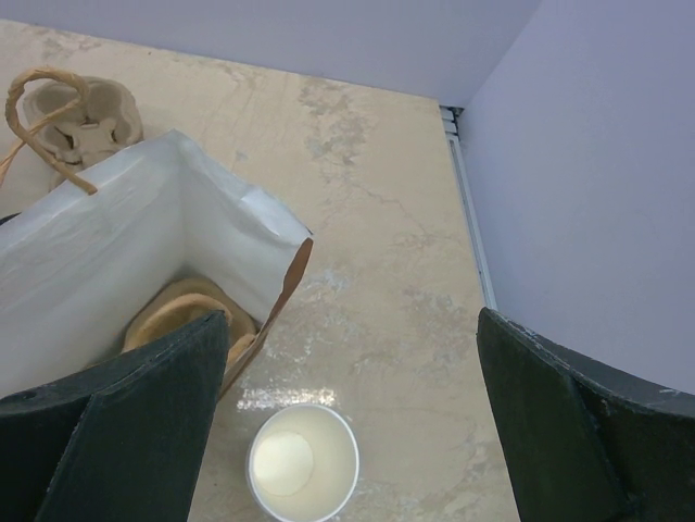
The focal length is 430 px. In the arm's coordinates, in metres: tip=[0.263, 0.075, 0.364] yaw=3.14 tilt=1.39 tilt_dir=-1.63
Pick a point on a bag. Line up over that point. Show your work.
Bag: pixel (165, 216)
Spot straight below the gripper: (275, 424)
Error right in the picture ≈ -0.103 m
Error up in the picture ≈ 0.135 m
Picture right, in the arm's axes = (cos(yaw), sin(yaw)) = (cos(3.14), sin(3.14)) = (-1.000, 0.002)
Picture up, in the arm's axes = (-sin(yaw), cos(yaw)) = (-0.002, -1.000)
Move = error right × picture right + error up × picture up = -0.103 × (-1.000, 0.002) + 0.135 × (-0.002, -1.000) = (0.103, -0.135) m
New position = tip + move = (0.263, 0.075) + (0.103, -0.135) = (0.366, -0.060) m
Length of the move = √(0.103² + (-0.135)²) = 0.170 m
Already lined up (within 0.02 m)? 0.170 ≥ 0.02, so no
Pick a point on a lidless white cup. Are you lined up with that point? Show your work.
Lidless white cup: pixel (302, 464)
Spot straight below the gripper: (275, 424)
Error right in the picture ≈ 0.040 m
Error up in the picture ≈ -0.024 m
Picture right, in the arm's axes = (cos(yaw), sin(yaw)) = (cos(3.14), sin(3.14)) = (-1.000, 0.002)
Picture up, in the arm's axes = (-sin(yaw), cos(yaw)) = (-0.002, -1.000)
Move = error right × picture right + error up × picture up = 0.040 × (-1.000, 0.002) + (-0.024) × (-0.002, -1.000) = (-0.040, 0.024) m
New position = tip + move = (0.263, 0.075) + (-0.040, 0.024) = (0.223, 0.099) m
Length of the move = √((-0.040)² + 0.024²) = 0.047 m
Lined up (within 0.02 m)? 0.047 ≥ 0.02, so no
